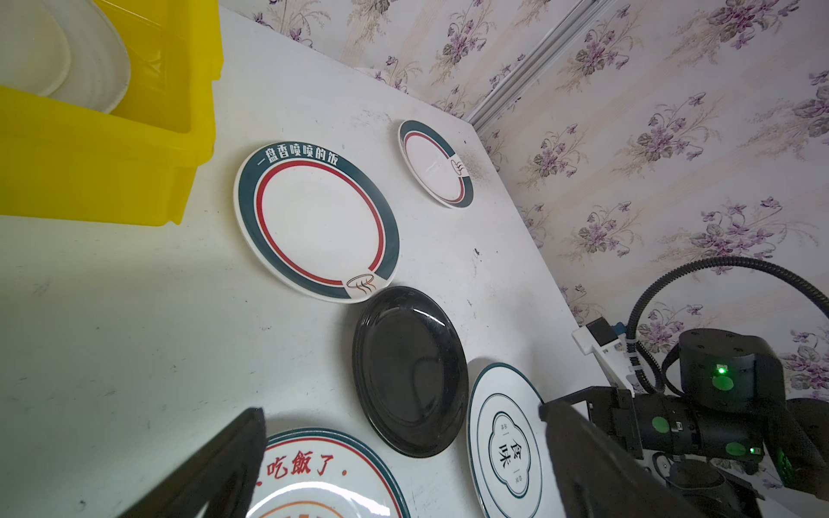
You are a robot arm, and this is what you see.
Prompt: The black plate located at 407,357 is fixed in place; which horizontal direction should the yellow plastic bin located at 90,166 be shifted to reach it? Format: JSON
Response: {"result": "right"}

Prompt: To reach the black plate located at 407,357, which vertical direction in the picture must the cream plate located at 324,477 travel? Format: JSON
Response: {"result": "up"}

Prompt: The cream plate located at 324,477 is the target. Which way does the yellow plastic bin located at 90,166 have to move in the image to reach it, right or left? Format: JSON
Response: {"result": "right"}

